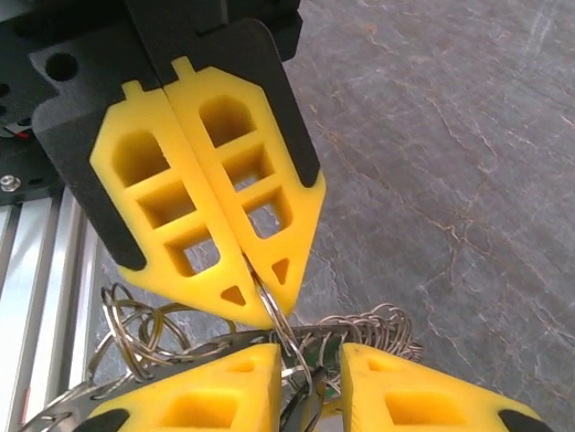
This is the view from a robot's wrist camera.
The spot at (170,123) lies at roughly 9.3 cm from the camera.
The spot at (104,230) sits 9.5 cm from the camera.
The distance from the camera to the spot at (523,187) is 31.5 cm.
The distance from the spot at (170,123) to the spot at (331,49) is 39.0 cm.
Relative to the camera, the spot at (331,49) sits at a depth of 44.4 cm.
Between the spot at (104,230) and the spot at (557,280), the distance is 27.7 cm.
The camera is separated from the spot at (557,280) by 26.7 cm.
